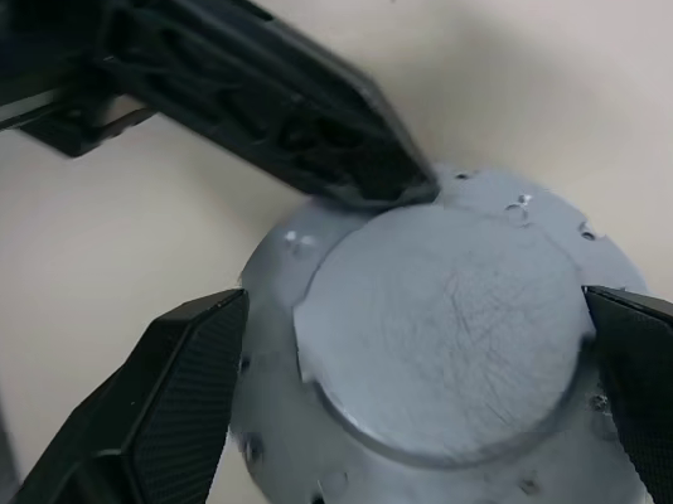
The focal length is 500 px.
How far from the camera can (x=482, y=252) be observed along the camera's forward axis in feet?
0.331

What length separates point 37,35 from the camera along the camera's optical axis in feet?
0.301

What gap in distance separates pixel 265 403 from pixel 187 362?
1.12 inches

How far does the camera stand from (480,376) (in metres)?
0.088

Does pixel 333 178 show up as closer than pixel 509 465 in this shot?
No

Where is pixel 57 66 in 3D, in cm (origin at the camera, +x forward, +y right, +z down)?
(9.3, -5.1, -3.4)

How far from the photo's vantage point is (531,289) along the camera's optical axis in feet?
0.315

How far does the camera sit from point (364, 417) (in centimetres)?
8.8

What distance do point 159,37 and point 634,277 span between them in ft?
0.348

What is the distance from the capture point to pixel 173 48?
0.307 ft

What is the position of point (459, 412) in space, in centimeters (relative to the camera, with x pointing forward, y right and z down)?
(8.5, 2.1, 2.8)

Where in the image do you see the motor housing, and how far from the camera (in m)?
(444, 350), 0.091 m

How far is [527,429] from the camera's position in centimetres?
8.4

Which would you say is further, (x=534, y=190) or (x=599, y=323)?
(x=534, y=190)

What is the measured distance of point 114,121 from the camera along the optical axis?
0.111 meters

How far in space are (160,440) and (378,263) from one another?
54 millimetres

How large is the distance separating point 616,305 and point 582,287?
13 millimetres
